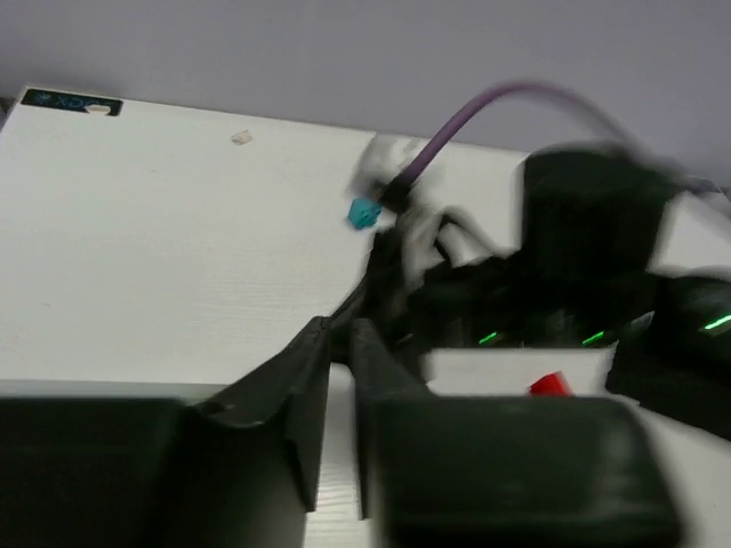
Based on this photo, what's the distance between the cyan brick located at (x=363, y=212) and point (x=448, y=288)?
I'd say 279 millimetres.
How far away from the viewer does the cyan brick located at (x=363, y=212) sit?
533 millimetres or so.
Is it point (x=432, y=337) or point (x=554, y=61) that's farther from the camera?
The more distant is point (x=554, y=61).
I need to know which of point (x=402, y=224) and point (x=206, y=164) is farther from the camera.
Point (x=206, y=164) sits farther back.
